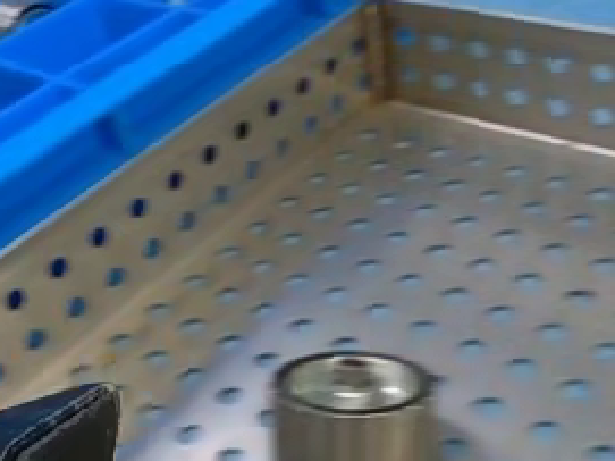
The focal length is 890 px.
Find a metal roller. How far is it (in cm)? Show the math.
Position in the image: (357, 430)
Edge pixels: (275, 428), (436, 428)
Apparent span = 436 − 275 = 161 px
Actual span ≈ 3.3 cm
Depth = focal length × actual span ÷ apparent span = 890 × 3.3 ÷ 161 = 18.2 cm
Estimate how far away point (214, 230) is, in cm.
28.1
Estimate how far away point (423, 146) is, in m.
0.297
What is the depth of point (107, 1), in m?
0.347
